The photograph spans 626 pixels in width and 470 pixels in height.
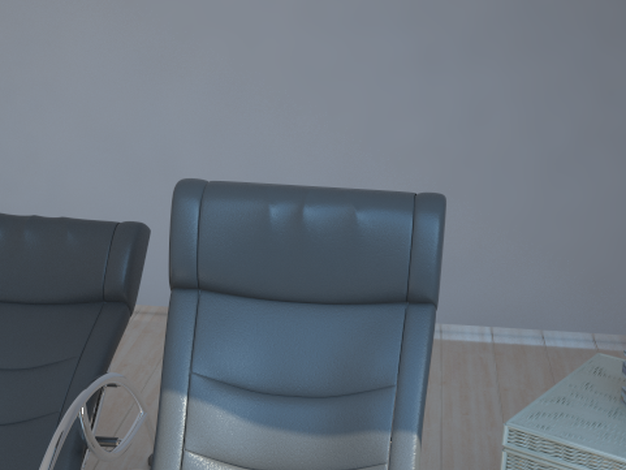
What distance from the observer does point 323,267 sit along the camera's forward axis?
308cm

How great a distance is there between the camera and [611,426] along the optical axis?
347 cm

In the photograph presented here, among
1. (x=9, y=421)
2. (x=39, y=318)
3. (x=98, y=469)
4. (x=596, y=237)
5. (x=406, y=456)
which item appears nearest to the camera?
(x=406, y=456)

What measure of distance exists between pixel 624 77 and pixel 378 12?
117cm

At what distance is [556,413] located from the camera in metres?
3.56

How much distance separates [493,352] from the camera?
17.7ft

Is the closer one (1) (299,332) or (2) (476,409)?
(1) (299,332)

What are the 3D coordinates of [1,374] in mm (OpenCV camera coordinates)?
(-945, 424, 3590)

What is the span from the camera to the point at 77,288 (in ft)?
12.3

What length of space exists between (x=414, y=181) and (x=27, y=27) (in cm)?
193

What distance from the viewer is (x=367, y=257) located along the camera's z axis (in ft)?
10.0

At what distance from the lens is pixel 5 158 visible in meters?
5.62

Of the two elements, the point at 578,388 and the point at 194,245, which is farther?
the point at 578,388

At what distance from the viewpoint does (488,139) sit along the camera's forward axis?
535 centimetres

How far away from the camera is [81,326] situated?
3681 mm

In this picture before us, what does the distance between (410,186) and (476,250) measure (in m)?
0.45

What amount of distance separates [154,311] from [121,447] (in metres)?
2.12

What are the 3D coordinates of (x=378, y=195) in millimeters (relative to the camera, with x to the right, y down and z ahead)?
(176, -105, 3098)

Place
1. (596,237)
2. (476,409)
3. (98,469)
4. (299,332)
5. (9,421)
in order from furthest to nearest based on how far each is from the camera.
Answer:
1. (596,237)
2. (476,409)
3. (98,469)
4. (9,421)
5. (299,332)

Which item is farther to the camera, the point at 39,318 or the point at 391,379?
the point at 39,318

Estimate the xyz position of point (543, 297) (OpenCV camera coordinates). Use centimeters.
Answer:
(111, 30, 553)

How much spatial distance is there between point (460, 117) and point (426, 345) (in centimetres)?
251

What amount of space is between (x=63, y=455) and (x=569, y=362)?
8.93 ft
